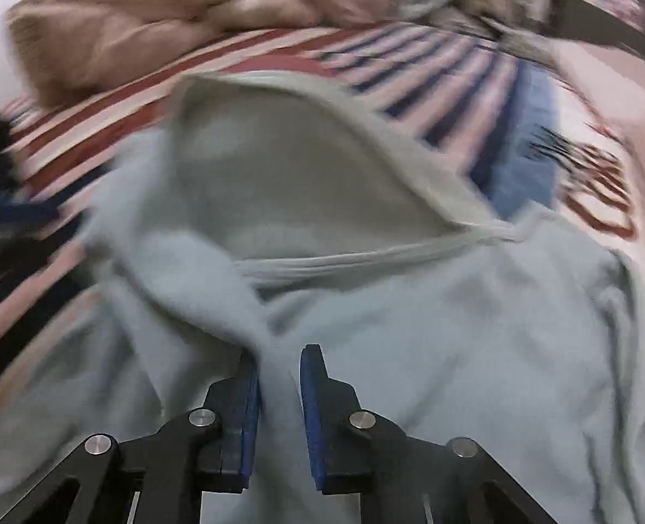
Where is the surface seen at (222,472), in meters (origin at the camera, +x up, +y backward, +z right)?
(-0.045, -0.060, -0.020)

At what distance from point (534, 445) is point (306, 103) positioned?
0.201 metres

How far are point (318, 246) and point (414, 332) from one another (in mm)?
67

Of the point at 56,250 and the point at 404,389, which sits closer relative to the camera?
the point at 404,389

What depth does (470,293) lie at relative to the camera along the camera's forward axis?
0.169 meters

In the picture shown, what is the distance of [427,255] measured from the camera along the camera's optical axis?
18.0 centimetres

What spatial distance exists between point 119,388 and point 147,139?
13.9 centimetres

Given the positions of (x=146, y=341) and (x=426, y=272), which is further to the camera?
(x=426, y=272)

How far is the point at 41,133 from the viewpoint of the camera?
395 mm

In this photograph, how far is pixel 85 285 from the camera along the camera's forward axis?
194 millimetres

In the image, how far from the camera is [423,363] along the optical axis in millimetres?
148

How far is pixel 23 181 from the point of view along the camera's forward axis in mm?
250

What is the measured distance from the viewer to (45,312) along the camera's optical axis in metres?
0.176

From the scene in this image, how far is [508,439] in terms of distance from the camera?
0.122 meters

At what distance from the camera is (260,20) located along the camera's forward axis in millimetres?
740

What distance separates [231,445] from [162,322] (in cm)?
8.5

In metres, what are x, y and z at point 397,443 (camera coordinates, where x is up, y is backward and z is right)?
(-0.042, -0.069, 0.019)

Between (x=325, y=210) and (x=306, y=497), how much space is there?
0.138 metres

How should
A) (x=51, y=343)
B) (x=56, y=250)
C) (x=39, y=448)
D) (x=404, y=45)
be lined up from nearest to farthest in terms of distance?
(x=39, y=448) → (x=51, y=343) → (x=56, y=250) → (x=404, y=45)

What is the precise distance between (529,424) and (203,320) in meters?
0.157

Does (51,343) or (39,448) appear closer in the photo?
(39,448)

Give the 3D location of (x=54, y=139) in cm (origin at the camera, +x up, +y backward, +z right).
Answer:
(19.7, -37.2, -40.5)

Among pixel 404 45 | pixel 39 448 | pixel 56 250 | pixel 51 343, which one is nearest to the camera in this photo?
pixel 39 448
